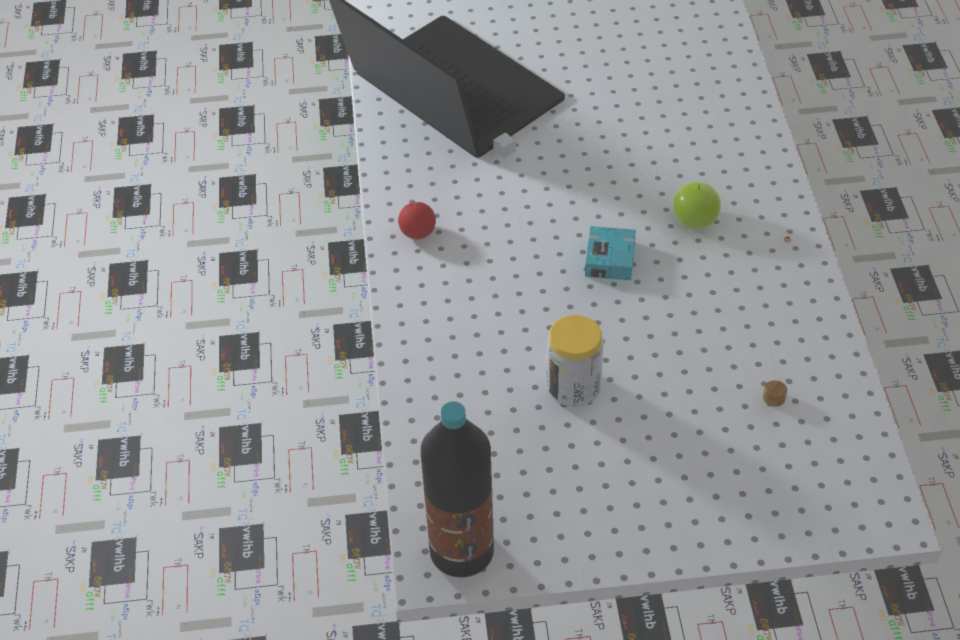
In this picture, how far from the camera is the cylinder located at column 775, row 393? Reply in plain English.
The depth is 2.20 meters.
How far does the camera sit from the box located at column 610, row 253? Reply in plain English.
That's 2.38 meters.
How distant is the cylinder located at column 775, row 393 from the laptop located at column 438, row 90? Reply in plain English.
Straight line: 0.74 meters.
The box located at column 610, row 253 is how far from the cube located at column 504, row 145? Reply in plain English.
approx 0.30 meters
